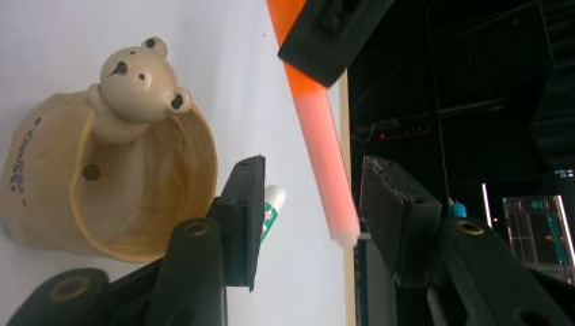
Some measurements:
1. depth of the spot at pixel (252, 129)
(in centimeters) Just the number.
30.9
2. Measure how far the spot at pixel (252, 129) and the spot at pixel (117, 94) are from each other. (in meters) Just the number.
0.211
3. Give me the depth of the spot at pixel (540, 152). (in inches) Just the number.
70.5
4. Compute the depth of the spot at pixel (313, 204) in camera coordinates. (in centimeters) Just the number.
39.5
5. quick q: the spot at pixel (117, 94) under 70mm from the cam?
no
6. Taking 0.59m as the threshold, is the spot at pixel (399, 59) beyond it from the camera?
yes
